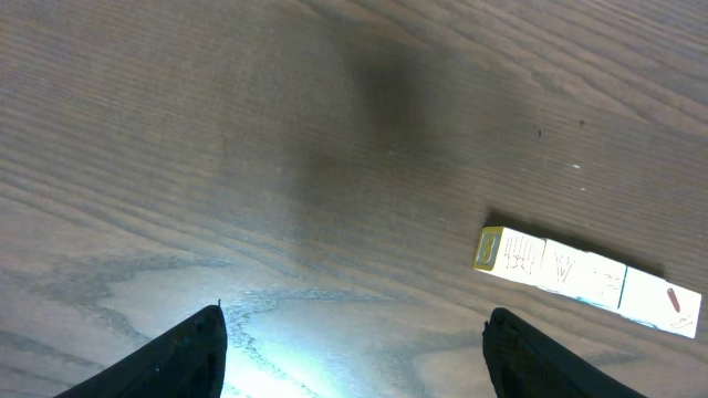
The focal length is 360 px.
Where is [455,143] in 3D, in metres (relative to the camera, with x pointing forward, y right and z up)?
(0.260, 0.071, 0.041)

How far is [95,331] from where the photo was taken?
0.22 m

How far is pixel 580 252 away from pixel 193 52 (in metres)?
0.29

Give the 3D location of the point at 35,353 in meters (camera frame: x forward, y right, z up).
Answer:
(0.211, -0.190, -0.091)

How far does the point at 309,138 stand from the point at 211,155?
65 millimetres

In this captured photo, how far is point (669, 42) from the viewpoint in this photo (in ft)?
0.97

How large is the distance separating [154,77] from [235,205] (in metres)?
0.10

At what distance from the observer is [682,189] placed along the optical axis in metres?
0.28

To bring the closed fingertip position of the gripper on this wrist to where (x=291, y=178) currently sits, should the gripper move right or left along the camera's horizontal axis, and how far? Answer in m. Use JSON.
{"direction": "left", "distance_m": 0.043}

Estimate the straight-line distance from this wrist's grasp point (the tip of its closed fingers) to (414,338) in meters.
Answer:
0.16

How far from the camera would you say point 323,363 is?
0.23 metres

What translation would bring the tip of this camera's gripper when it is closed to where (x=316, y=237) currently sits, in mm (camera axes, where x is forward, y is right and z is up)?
(145, -25, 9)

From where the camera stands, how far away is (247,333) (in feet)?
0.75

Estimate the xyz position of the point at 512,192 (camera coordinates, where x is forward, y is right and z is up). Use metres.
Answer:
(0.262, 0.114, 0.005)

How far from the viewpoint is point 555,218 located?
0.27m

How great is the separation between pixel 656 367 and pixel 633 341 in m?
0.03

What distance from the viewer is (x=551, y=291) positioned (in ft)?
0.79

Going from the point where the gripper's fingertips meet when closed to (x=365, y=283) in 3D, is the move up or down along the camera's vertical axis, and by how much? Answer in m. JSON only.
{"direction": "down", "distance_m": 0.022}

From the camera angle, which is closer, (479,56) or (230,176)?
(230,176)

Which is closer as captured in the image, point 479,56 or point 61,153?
point 61,153

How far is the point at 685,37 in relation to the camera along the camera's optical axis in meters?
0.30

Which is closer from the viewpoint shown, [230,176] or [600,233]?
[230,176]

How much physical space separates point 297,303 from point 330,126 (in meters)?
0.12

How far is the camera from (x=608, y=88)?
0.28 metres

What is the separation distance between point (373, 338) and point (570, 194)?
0.18 meters
